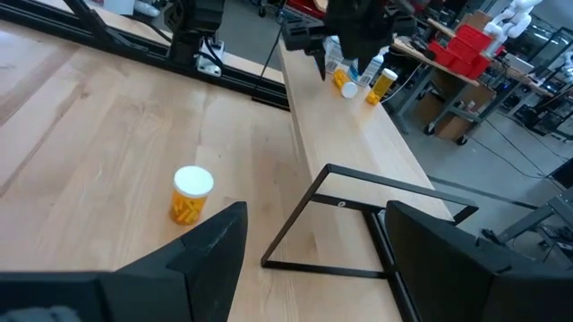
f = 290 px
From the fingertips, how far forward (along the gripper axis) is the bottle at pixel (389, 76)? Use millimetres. 403 millimetres.
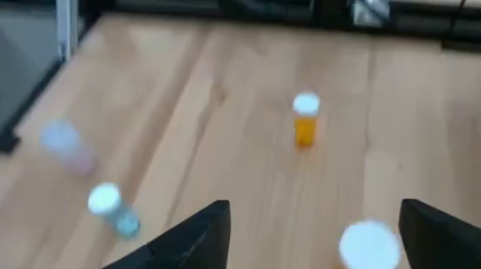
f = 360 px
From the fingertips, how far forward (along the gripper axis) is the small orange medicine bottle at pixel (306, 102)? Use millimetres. 259 millimetres.
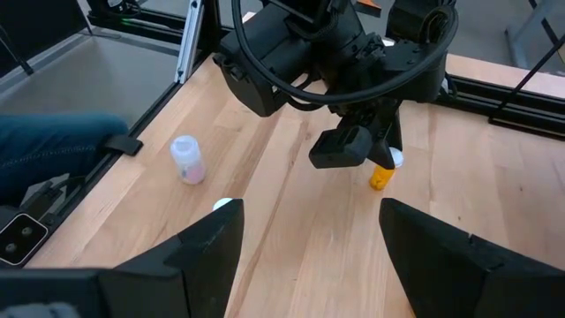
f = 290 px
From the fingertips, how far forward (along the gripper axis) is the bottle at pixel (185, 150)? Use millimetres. 217 millimetres.
